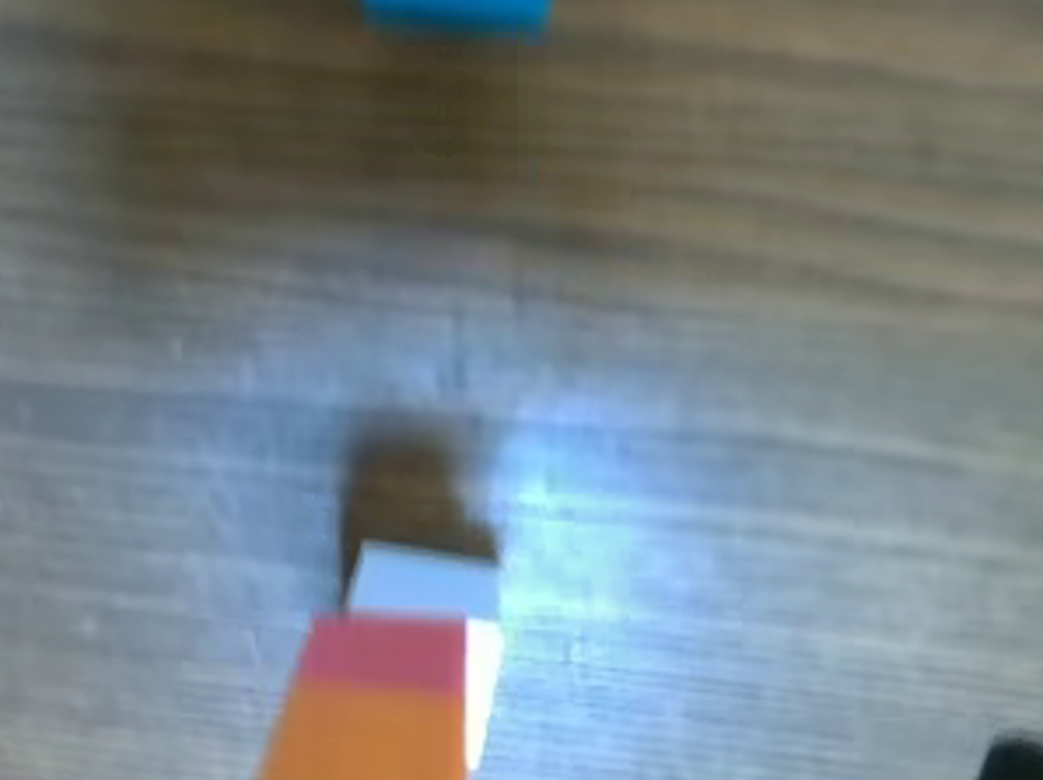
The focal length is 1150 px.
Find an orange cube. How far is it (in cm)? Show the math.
Position in the image: (362, 771)
Edges: (270, 751), (465, 771)
Size in the image = √((465 - 270)² + (771 - 751)²) = 196 px
Actual size ≈ 2.6 cm
Depth = focal length · actual size / size in the image = 1150 · 2.6 / 196 = 15.3 cm
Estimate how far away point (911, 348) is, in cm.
19.6
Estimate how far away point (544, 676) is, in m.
0.22
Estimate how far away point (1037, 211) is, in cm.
18.8
